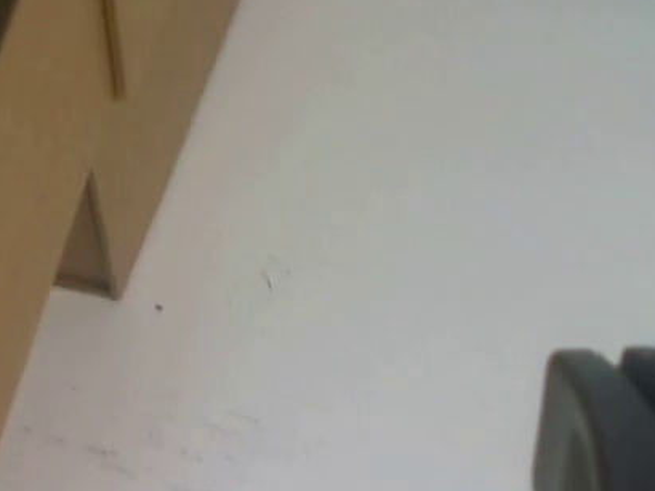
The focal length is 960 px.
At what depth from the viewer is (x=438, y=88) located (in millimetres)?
651

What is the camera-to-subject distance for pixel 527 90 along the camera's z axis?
652 millimetres

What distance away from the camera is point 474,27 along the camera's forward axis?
690 mm

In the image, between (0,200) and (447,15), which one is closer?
(0,200)

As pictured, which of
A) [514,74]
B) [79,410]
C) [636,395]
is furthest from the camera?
[514,74]

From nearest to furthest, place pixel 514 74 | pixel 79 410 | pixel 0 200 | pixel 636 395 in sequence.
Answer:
1. pixel 636 395
2. pixel 0 200
3. pixel 79 410
4. pixel 514 74

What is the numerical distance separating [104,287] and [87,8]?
0.198m

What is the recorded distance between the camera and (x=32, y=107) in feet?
1.103

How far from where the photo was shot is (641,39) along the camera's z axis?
687 millimetres

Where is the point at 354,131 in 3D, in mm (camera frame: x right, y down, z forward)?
(17, -73, 624)

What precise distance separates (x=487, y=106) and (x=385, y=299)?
0.172m

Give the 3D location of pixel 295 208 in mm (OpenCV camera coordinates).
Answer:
(-19, -22, 582)

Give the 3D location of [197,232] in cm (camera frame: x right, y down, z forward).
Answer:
(-7.7, -0.8, 56.8)

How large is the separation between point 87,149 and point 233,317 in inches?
6.09

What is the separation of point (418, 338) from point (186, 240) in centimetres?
14.6

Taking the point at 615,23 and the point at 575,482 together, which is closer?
the point at 575,482

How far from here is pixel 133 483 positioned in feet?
1.536

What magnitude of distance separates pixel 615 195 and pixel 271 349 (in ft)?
0.761

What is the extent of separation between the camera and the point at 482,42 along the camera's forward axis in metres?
0.681

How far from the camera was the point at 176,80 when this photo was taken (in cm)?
55.3

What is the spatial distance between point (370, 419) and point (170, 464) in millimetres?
103

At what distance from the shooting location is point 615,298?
55.1 cm
